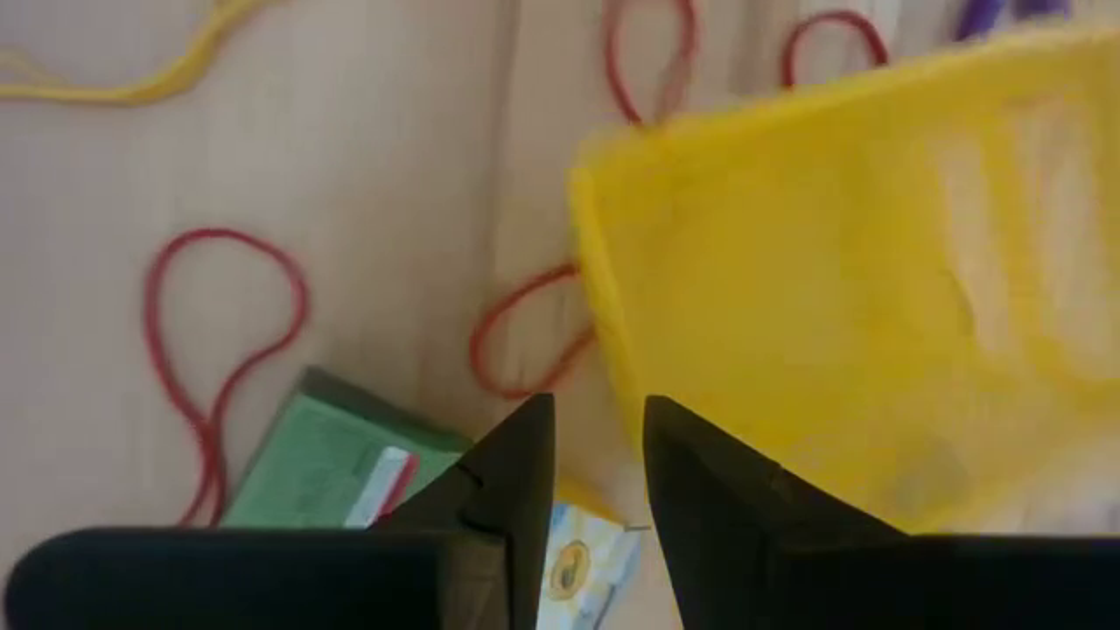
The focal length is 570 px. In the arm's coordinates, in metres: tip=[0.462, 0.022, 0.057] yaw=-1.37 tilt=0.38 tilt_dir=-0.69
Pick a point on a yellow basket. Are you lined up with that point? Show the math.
Yellow basket: pixel (849, 242)
Spot straight below the gripper: (527, 353)
Offset right in the image ~ 0.117 m
Offset up in the image ~ 0.033 m
Image right, in the arm's axes = (cos(yaw), sin(yaw)) = (cos(-1.37), sin(-1.37)) = (0.199, -0.980)
Image up, in the arm's axes = (-sin(yaw), cos(yaw)) = (0.980, 0.199)
Move = offset right * image right + offset up * image up = 0.117 * (0.199, -0.980) + 0.033 * (0.980, 0.199) = (0.056, -0.108) m
Goal = tip + move = (0.462, 0.022) + (0.056, -0.108) = (0.518, -0.086) m
Distance to move = sqrt(0.056**2 + (-0.108)**2) = 0.122 m
Lined up (within 0.02 m)? 0.122 >= 0.02, so no
